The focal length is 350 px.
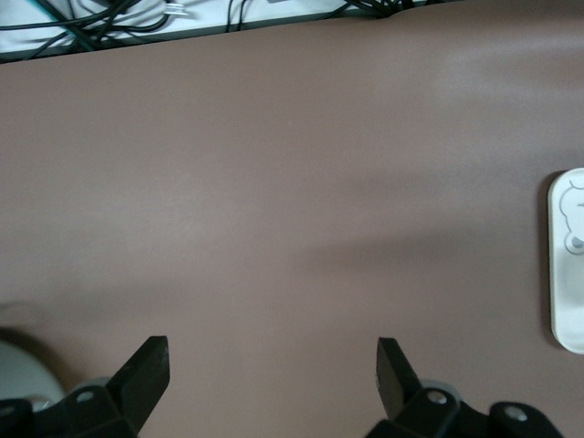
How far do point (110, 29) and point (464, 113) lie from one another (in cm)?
43.9

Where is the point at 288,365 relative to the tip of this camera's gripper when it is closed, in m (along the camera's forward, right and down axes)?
(0.276, 0.003, 0.115)

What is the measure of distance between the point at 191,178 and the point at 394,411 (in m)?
0.368

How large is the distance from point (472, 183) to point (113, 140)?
437 millimetres

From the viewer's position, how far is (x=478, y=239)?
1.402 ft

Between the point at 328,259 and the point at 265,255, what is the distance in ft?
0.248

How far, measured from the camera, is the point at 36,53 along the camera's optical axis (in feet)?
1.404

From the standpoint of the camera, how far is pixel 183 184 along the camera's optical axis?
1.409ft

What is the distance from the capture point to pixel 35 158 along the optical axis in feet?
1.412

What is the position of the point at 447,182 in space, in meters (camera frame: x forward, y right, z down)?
(0.424, 0.184, -0.048)

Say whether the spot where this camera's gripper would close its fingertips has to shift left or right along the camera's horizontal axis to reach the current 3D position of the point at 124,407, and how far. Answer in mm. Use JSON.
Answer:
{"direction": "left", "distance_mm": 44}

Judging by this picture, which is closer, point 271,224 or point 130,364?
point 130,364

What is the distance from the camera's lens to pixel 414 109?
420 millimetres

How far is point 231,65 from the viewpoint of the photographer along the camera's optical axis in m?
0.421

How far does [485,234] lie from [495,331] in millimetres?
122

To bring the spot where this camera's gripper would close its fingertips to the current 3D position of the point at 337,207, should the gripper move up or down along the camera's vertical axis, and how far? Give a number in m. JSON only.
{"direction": "up", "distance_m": 0.081}

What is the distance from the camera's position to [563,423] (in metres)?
0.438

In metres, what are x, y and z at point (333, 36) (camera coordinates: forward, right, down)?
(0.417, 0.046, -0.221)

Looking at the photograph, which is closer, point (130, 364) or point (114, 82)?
point (130, 364)

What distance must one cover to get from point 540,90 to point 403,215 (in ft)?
0.718

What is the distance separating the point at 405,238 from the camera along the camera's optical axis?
429 millimetres

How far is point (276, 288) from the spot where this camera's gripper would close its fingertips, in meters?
0.271

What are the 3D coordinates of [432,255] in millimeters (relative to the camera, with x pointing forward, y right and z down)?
(430, 168, 40)

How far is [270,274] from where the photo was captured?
43.4 cm
